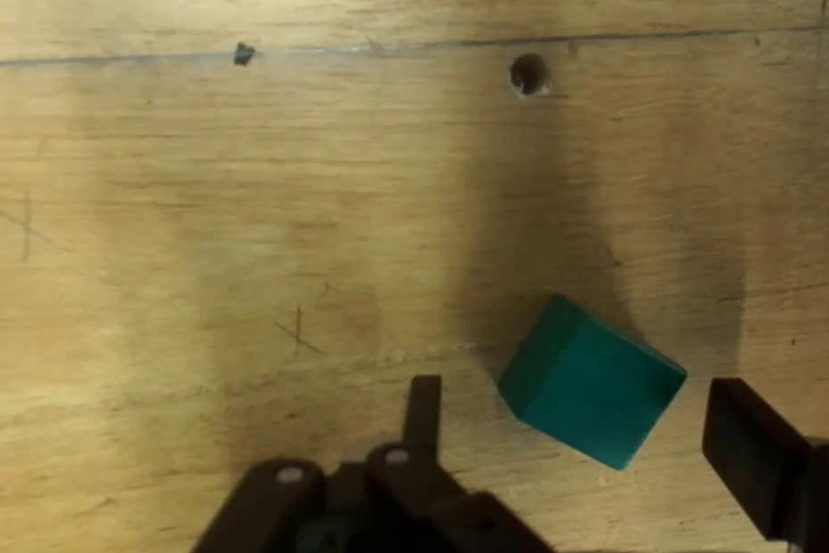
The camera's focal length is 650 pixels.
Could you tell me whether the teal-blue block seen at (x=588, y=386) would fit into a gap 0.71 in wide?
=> No.
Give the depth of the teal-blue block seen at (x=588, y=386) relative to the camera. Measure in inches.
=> 6.3
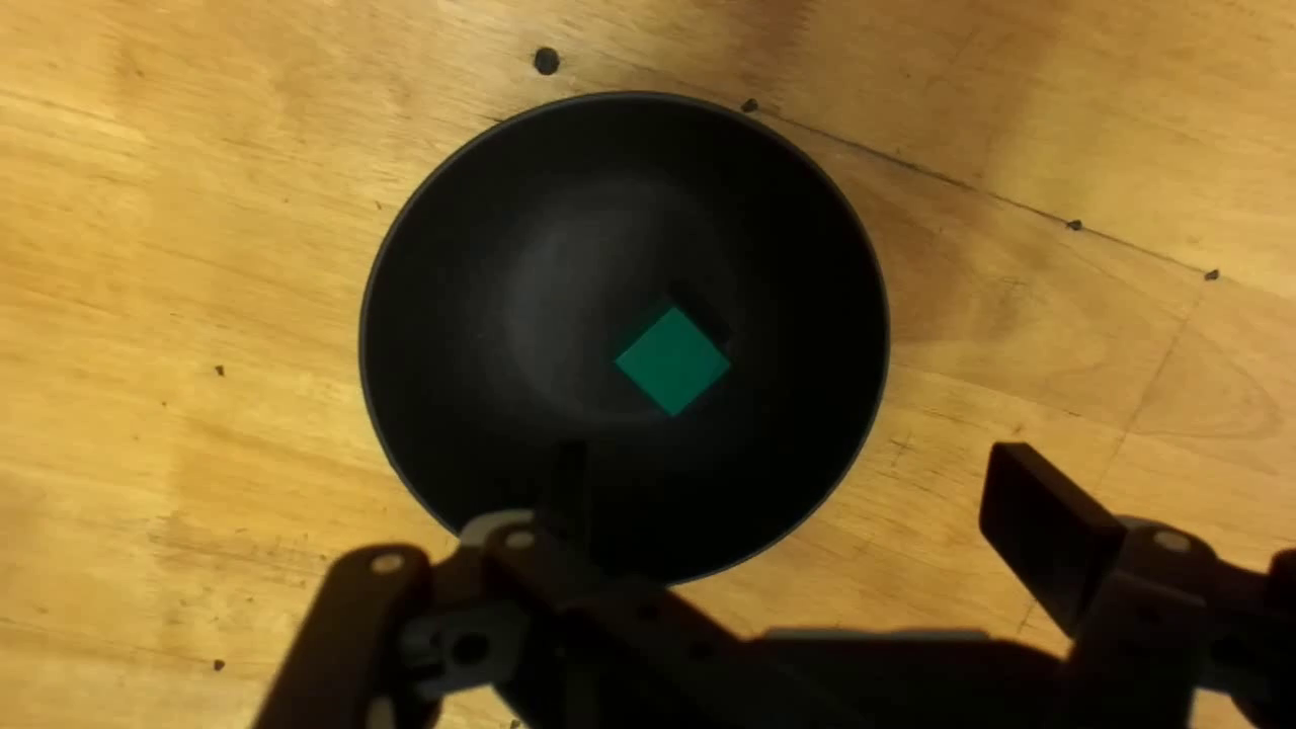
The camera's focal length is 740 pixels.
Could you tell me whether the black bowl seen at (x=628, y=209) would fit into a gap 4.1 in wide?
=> No.
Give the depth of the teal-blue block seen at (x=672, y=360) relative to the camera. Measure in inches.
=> 10.9
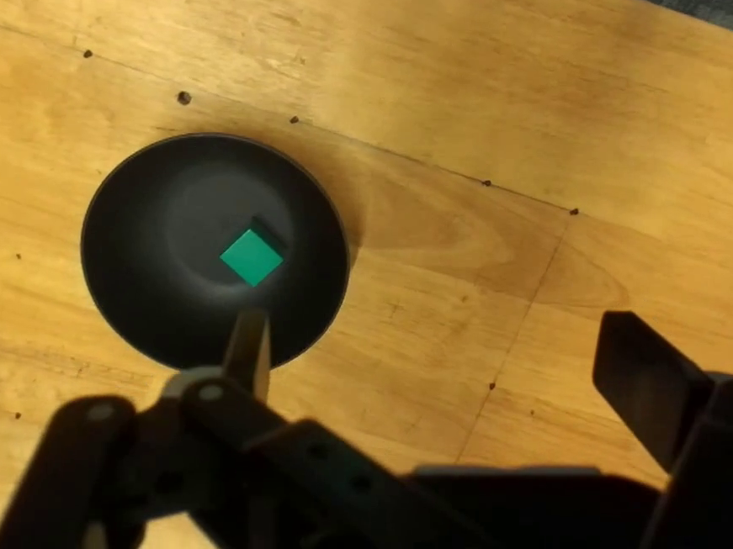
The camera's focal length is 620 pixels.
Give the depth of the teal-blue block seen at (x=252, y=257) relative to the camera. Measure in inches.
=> 17.1
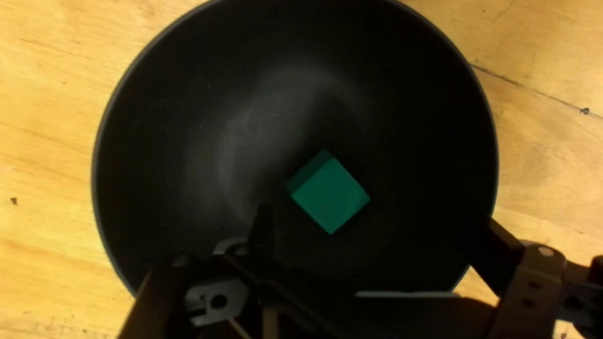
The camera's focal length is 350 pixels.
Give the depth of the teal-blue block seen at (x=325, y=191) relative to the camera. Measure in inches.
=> 7.2
